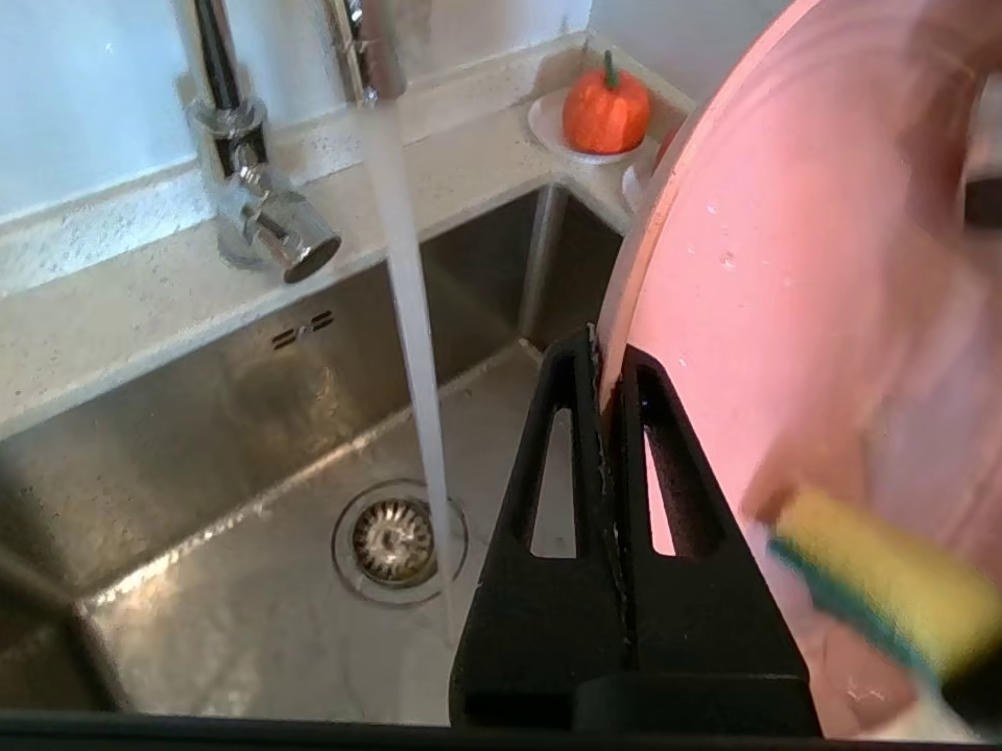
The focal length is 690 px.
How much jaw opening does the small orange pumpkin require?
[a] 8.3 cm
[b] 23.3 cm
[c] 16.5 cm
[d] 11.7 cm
[a] 8.3 cm
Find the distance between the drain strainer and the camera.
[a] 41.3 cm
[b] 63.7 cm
[b] 63.7 cm
